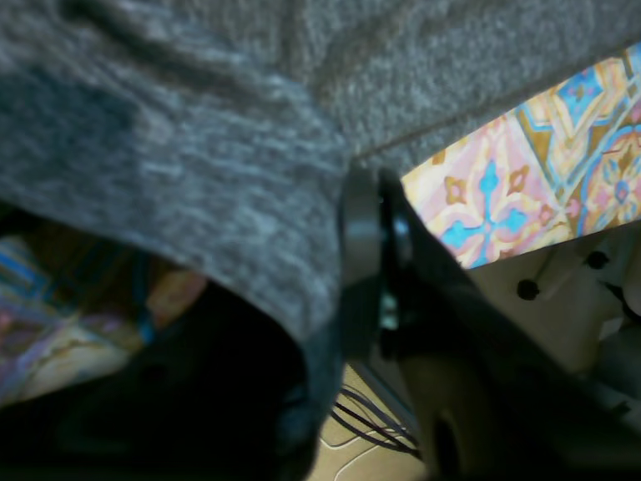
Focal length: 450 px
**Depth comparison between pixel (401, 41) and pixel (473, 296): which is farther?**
pixel (401, 41)

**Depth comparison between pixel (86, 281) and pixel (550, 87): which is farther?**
pixel (550, 87)

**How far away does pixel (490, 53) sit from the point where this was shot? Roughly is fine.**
0.17 m

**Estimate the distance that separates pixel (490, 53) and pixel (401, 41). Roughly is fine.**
0.04 m

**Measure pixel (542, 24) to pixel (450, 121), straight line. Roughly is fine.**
0.05 m

